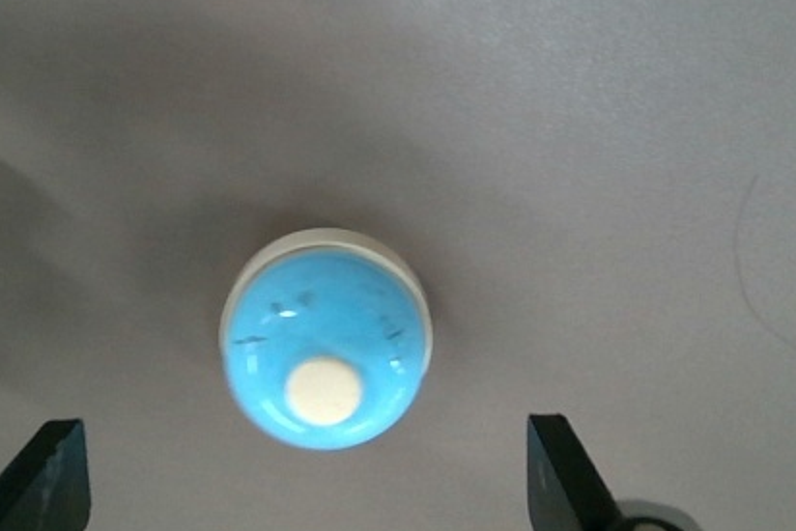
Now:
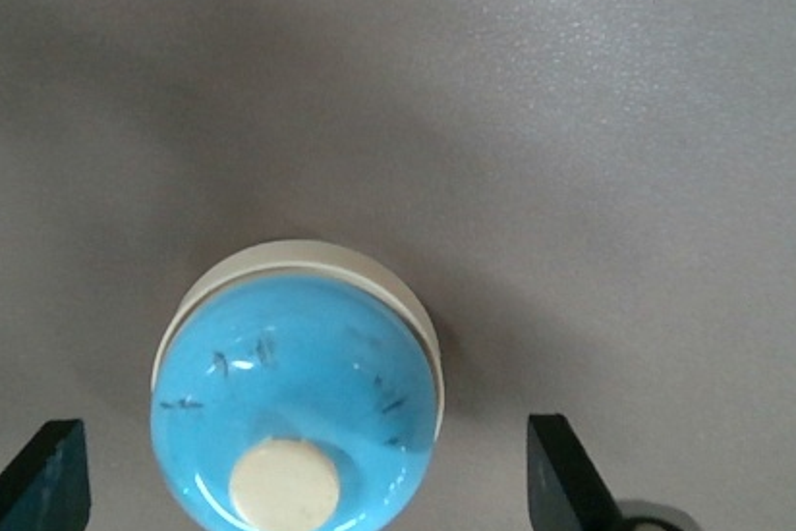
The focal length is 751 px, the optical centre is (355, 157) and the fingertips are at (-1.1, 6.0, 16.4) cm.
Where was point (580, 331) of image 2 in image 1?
[527, 286]
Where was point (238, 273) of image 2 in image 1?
[282, 251]
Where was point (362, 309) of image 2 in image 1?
[370, 272]
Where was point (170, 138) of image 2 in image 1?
[231, 159]
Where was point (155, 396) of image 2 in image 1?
[227, 338]
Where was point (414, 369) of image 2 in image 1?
[408, 310]
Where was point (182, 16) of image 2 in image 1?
[236, 72]
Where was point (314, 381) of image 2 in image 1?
[339, 319]
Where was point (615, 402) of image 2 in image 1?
[555, 338]
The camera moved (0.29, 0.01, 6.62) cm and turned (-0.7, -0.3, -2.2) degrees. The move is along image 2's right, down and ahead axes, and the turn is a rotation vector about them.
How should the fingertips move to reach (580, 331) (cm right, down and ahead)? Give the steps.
In image 1: (527, 286)
Lens distortion: small
With the camera's turn undone = (527, 286) rotated by (0.7, 0.3, 2.2) degrees = (526, 283)
Shift in x = 526 - 580 = -54 px
Pixels from centre = 526 - 355 = 171 px
Depth = (focal length * move right - pixels from centre * move ahead) / shift = (751 * 0.29 - 171 * 6.62) / (-54) = (217.79 - 1132.02) / (-54) = -914.23 / (-54) = 16.9 cm
Right of the camera = (x - centre x) * depth / focal length = (580 - 355) * 16.9 / 751 = 5.1 cm
Down from the camera = (y - centre y) * depth / focal length = (331 - 157) * 16.9 / 751 = 3.9 cm
Offset = (right, down, depth) - fingertips = (5.1, 3.9, 16.9) - (-1.1, 6.0, 16.4) = (6.2, -2.1, 0.5) cm
Between the fingers? no
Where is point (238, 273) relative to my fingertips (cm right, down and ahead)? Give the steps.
In image 1: (282, 251)
Lens distortion: small
With the camera's turn undone = (282, 251) rotated by (0.7, 0.3, 2.2) degrees = (283, 239)
Shift in x = 283 - 238 = 45 px
Pixels from centre = 283 - 355 = -72 px
Depth = (focal length * move right - pixels from centre * move ahead) / shift = (751 * 0.29 - (-72) * 6.62) / 45 = (217.79 - (-476.64)) / 45 = 694.43 / 45 = 15.4 cm
Right of the camera = (x - centre x) * depth / focal length = (238 - 355) * 15.4 / 751 = -2.4 cm
Down from the camera = (y - centre y) * depth / focal length = (273 - 157) * 15.4 / 751 = 2.4 cm
Offset = (right, down, depth) - fingertips = (-2.4, 2.4, 15.4) - (-1.1, 6.0, 16.4) = (-1.3, -3.6, -1.0) cm
Between the fingers? no
